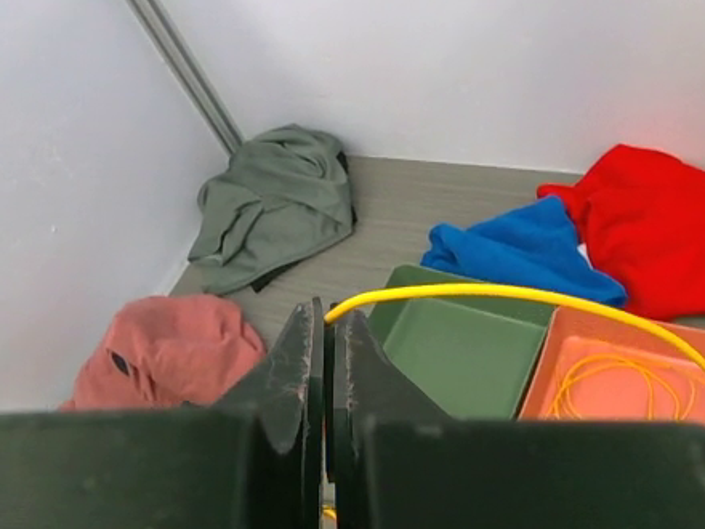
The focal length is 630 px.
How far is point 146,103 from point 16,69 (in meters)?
0.187

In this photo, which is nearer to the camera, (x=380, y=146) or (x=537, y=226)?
(x=537, y=226)

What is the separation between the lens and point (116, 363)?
68.9cm

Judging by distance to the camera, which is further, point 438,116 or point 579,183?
point 438,116

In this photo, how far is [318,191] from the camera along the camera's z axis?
825 millimetres

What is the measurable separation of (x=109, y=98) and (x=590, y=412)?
69.3 cm

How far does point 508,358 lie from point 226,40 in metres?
0.557

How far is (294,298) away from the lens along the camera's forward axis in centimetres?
80.8

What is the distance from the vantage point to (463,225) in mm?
776

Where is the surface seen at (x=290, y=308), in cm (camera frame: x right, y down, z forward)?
(-7.8, 5.6, 79.9)

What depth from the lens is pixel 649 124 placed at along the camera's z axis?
0.661 meters

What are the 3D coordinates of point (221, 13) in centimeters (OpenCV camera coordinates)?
(-17.0, -32.7, 80.5)

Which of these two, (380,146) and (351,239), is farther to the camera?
(380,146)

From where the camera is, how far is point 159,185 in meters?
0.916

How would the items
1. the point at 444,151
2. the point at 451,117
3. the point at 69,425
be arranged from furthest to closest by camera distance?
the point at 444,151 > the point at 451,117 > the point at 69,425

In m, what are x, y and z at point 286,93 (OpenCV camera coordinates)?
(-0.094, -0.243, 0.884)

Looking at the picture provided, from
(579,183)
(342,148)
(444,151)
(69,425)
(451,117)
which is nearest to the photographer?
(69,425)

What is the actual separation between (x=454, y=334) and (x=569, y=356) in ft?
0.402

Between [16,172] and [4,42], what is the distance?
0.488 feet

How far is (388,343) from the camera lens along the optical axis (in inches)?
27.86

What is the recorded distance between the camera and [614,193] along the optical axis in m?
0.646

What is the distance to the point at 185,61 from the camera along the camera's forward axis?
2.934 ft

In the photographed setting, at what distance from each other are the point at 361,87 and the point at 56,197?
0.413 meters
